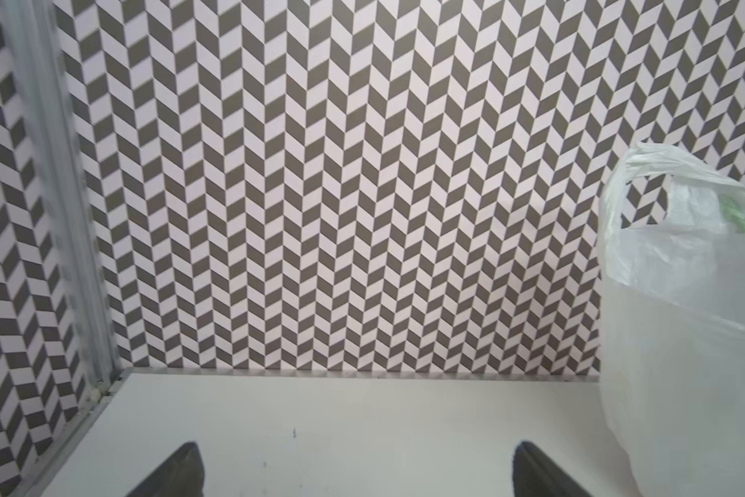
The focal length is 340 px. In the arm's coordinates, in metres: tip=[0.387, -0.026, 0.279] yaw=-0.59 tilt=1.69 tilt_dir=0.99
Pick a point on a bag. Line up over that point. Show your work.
Bag: pixel (700, 276)
Spot straight below the gripper: below the image
Gap right in the image ≈ 0.347 m
Gap up in the image ≈ 0.231 m
Image right, in the arm's axes = (cos(yaw), sin(yaw)) = (cos(-0.59), sin(-0.59)) = (0.831, -0.556)
Image up, in the arm's axes = (-sin(yaw), cos(yaw)) = (0.556, 0.831)
Move = gap right · image right + gap up · image up = 0.347 · (0.831, -0.556) + 0.231 · (0.556, 0.831) = (0.417, -0.001) m
Target = tip + move = (0.387, -0.026) + (0.417, -0.001) = (0.804, -0.027) m
Distance to move = √(0.417² + (-0.001)²) = 0.417 m
Already lined up (within 0.02 m)? 0.417 ≥ 0.02, so no
